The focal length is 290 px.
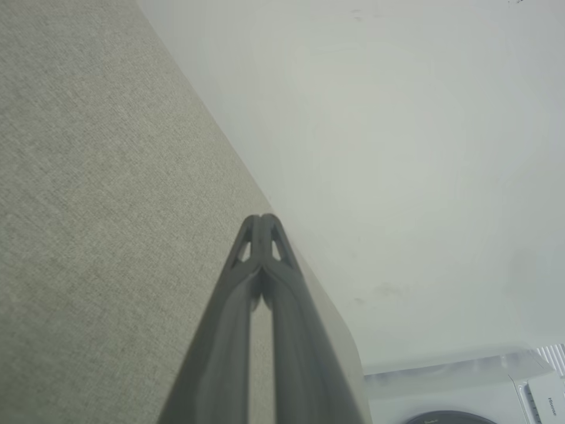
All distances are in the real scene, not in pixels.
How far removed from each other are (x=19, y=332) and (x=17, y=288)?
20 mm

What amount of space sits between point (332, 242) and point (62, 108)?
0.671 meters

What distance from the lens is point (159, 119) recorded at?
265mm

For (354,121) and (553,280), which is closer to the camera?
(354,121)

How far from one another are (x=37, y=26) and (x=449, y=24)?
57.2 cm

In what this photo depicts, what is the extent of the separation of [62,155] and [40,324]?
9.7 centimetres

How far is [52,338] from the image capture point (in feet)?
0.444

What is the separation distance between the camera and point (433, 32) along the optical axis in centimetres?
48.1

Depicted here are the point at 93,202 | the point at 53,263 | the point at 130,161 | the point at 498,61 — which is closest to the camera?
the point at 53,263

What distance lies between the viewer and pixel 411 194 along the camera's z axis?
2.203ft

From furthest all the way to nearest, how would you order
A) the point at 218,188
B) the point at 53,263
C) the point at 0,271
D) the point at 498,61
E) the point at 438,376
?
the point at 438,376 → the point at 498,61 → the point at 218,188 → the point at 53,263 → the point at 0,271

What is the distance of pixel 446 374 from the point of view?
1.090 meters

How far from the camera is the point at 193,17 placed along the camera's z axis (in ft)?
1.553

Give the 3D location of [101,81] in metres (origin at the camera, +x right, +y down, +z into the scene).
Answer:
(-0.142, -0.102, 0.213)

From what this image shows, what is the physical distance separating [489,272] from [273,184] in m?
0.661

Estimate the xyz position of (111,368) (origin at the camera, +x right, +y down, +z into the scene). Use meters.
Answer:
(-0.096, 0.088, 0.157)

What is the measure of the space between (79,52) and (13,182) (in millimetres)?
125

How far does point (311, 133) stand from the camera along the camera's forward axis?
59.3cm

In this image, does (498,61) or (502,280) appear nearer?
(498,61)

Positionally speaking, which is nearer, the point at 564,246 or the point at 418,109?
the point at 418,109

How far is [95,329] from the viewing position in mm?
155

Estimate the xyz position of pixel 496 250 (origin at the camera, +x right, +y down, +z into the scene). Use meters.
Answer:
(0.565, 0.102, 0.768)

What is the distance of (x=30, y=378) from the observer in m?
0.123
